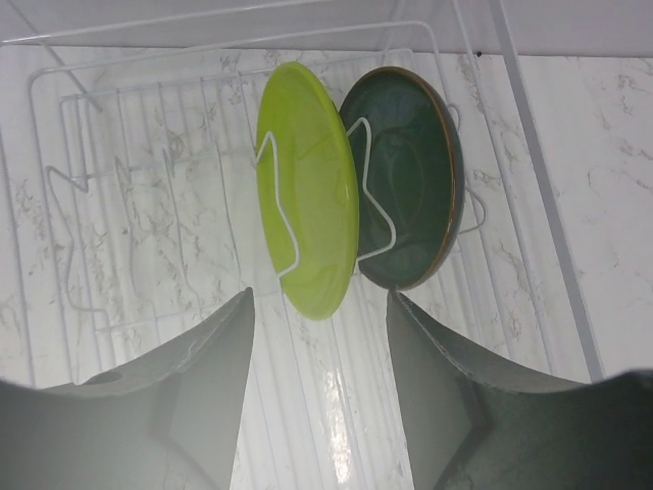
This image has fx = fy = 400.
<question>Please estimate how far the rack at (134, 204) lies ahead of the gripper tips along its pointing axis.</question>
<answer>I'd say 144 millimetres.</answer>
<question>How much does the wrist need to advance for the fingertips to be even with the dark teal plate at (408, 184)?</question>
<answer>95 millimetres along the approach axis.</answer>
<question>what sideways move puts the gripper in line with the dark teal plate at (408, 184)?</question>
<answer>I'd say 51 millimetres right.</answer>
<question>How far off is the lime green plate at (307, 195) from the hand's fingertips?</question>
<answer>Something like 84 millimetres.</answer>
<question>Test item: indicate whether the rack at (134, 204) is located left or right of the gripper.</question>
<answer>Easy: left.</answer>
